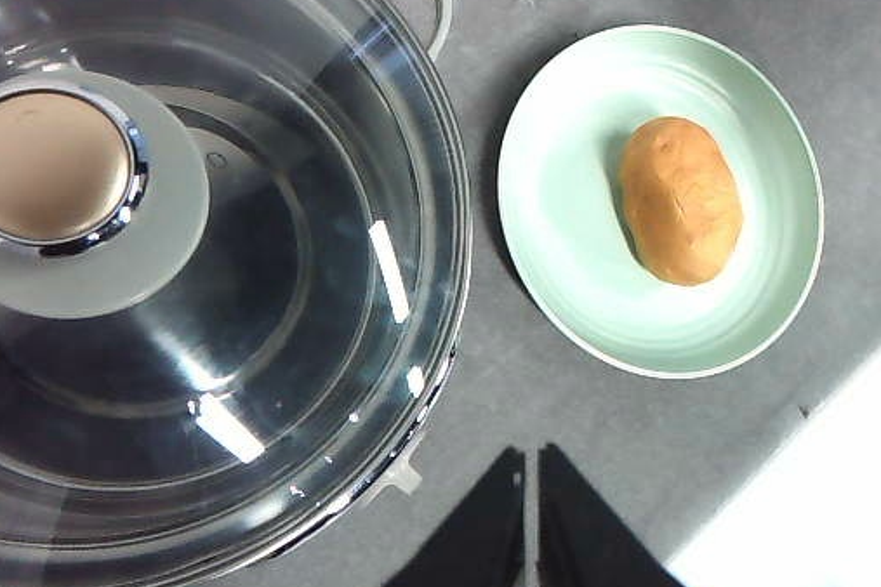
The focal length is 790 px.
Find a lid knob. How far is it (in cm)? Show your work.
Position in the image: (46, 157)
Edges: (48, 92), (48, 242)
Apparent size = 242 - 92 = 150 px
Physical size ≈ 3.9 cm
Distance from the camera = focal length · physical size / apparent size = 790 · 3.9 / 150 = 20.5 cm
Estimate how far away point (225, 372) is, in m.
0.356
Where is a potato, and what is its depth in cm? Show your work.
Position in the image: (683, 211)
Edges: (655, 119), (705, 281)
Apparent size = √((705 - 655)² + (281 - 119)²) = 170 px
Physical size ≈ 9.5 cm
Distance from the camera = focal length · physical size / apparent size = 790 · 9.5 / 170 = 44.1 cm
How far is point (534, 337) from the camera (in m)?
0.439
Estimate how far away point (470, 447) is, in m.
0.419
